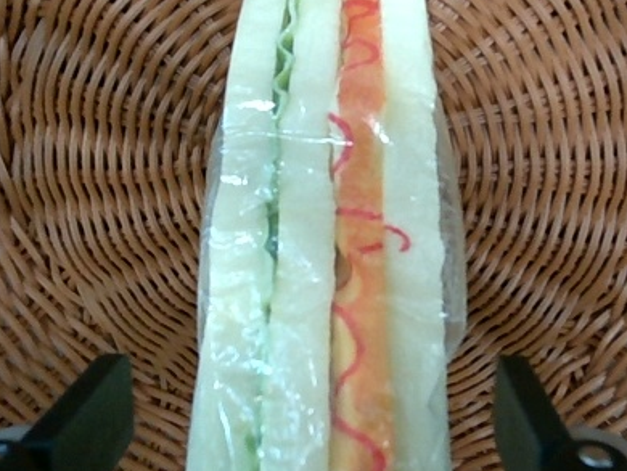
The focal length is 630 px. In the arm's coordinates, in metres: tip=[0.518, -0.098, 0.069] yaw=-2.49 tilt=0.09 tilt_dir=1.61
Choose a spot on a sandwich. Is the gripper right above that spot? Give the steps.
Sandwich: at (328, 254)
Spot straight below the gripper: (318, 365)
Error right in the picture ≈ 0.007 m
Error up in the picture ≈ 0.042 m
Picture right, in the arm's axes = (cos(yaw), sin(yaw)) = (cos(-2.49), sin(-2.49)) = (-0.795, -0.606)
Picture up, in the arm's axes = (-sin(yaw), cos(yaw)) = (0.606, -0.795)
Move = error right × picture right + error up × picture up = 0.007 × (-0.795, -0.606) + 0.042 × (0.606, -0.795) = (0.020, -0.038) m
Goal = tip + move = (0.518, -0.098) + (0.020, -0.038) = (0.538, -0.136) m
Length of the move = √(0.020² + (-0.038)²) = 0.043 m
Lined up (within 0.02 m)? 0.043 ≥ 0.02, so no
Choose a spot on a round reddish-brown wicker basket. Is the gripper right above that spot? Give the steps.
Round reddish-brown wicker basket: at (618, 94)
Spot straight below the gripper: (318, 365)
Error right in the picture ≈ 0.091 m
Error up in the picture ≈ 0.064 m
Picture right, in the arm's axes = (cos(yaw), sin(yaw)) = (cos(-2.49), sin(-2.49)) = (-0.795, -0.606)
Picture up, in the arm's axes = (-sin(yaw), cos(yaw)) = (0.606, -0.795)
Move = error right × picture right + error up × picture up = 0.091 × (-0.795, -0.606) + 0.064 × (0.606, -0.795) = (-0.034, -0.106) m
Goal = tip + move = (0.518, -0.098) + (-0.034, -0.106) = (0.484, -0.204) m
Length of the move = √((-0.034)² + (-0.106)²) = 0.111 m
Lined up (within 0.02 m)? 0.111 ≥ 0.02, so no
